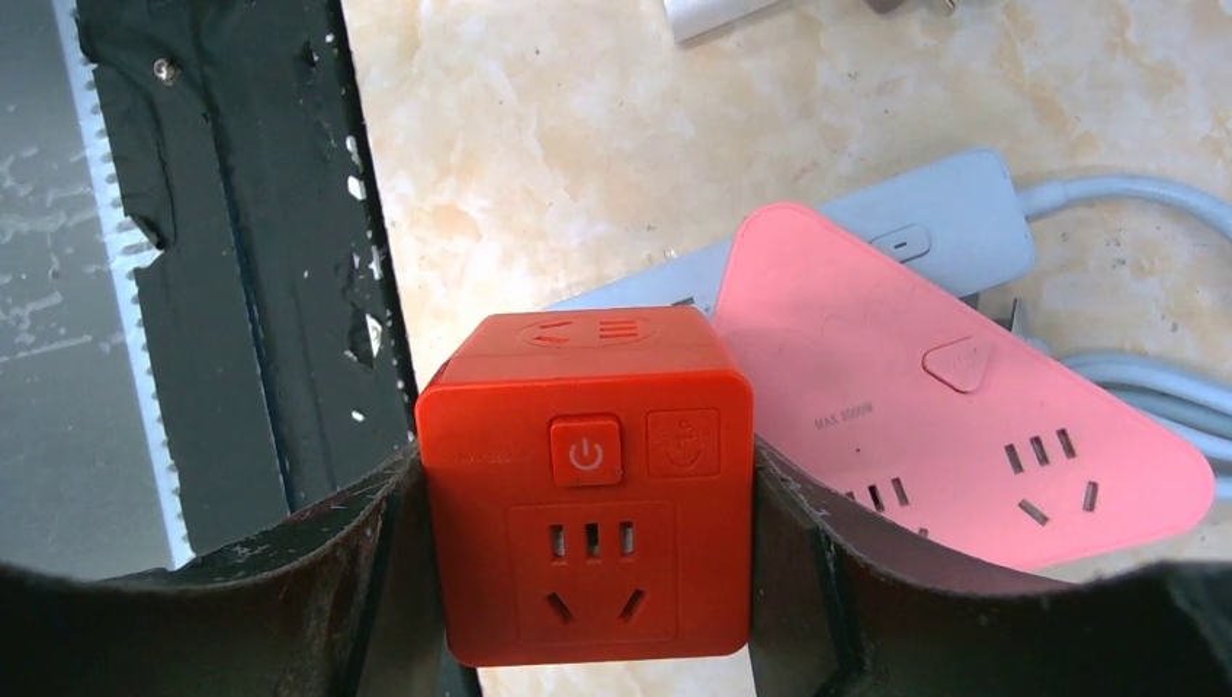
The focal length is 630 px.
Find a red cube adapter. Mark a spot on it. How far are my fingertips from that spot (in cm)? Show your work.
Where the fingertips would meet: pixel (599, 439), depth ~ 14.9 cm
Red cube adapter: pixel (583, 410), depth ~ 10.7 cm
Ahead = object depth - fingertip depth = 10.7 - 14.9 = -4.2 cm
Right of the fingertips ~ -0.2 cm
Down from the fingertips ~ -1.1 cm
Straight-line distance = sqrt(ahead**2 + right**2 + down**2) = sqrt((-4.2)**2 + (-0.2)**2 + (-1.1)**2) = 4.3 cm
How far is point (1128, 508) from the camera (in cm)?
15.4
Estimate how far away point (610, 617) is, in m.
0.117
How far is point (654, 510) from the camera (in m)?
0.111
